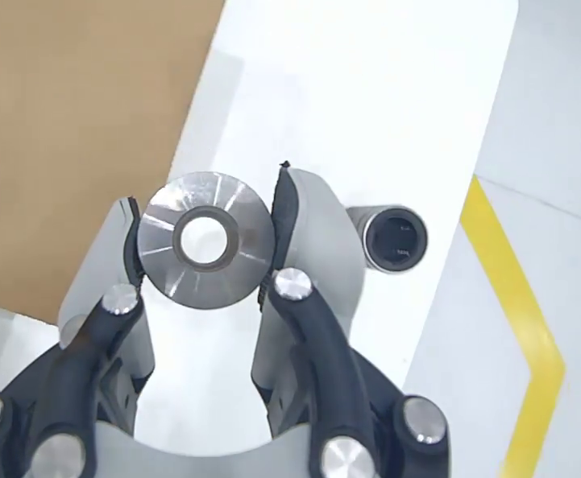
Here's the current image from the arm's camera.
| distance from camera to the surface at (406, 355) | 15.0 inches |
| further back: the surface at (526, 83) or the surface at (466, 144) | the surface at (526, 83) |
| depth at the surface at (348, 243) | 3.9 inches |
| real distance the surface at (404, 172) to the surface at (526, 83) | 38.8 inches |
| the surface at (404, 172) range from camera | 14.6 inches |
| distance camera to the surface at (490, 252) | 43.5 inches |
| direct distance the surface at (466, 144)–the surface at (348, 243) | 13.1 inches |
| the surface at (529, 438) observed depth | 45.5 inches |
